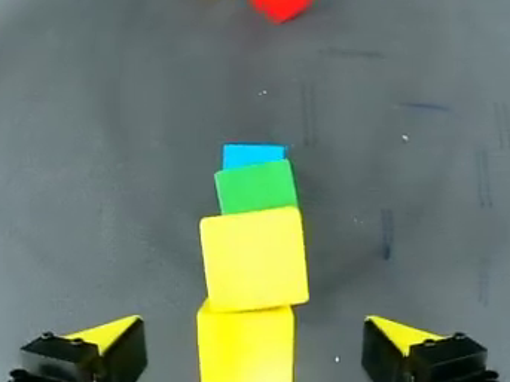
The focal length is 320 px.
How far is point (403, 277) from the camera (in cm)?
18.1
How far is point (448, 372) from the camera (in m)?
0.061
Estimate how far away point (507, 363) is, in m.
0.179
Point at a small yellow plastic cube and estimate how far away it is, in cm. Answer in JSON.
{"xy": [253, 250], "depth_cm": 9.1}
